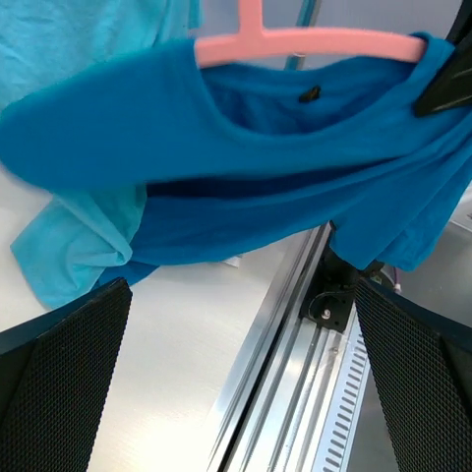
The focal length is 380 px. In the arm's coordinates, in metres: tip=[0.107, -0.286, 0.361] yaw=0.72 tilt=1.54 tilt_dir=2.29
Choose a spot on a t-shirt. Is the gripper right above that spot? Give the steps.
T-shirt: at (251, 156)
Spot straight below the gripper: (171, 452)
Offset right in the picture ≈ 0.016 m
Offset up in the picture ≈ 0.146 m
Picture right, in the arm's axes = (cos(yaw), sin(yaw)) = (cos(0.72), sin(0.72)) = (0.752, 0.659)
Picture up, in the arm's axes = (-sin(yaw), cos(yaw)) = (-0.659, 0.752)
Move = offset right · picture right + offset up · picture up = 0.016 · (0.752, 0.659) + 0.146 · (-0.659, 0.752) = (-0.084, 0.120) m
New position = tip + move = (0.107, -0.286) + (-0.084, 0.120) = (0.023, -0.166) m
Distance to move = √((-0.084)² + 0.120²) = 0.146 m
Lined up (within 0.02 m)? 0.146 ≥ 0.02, so no
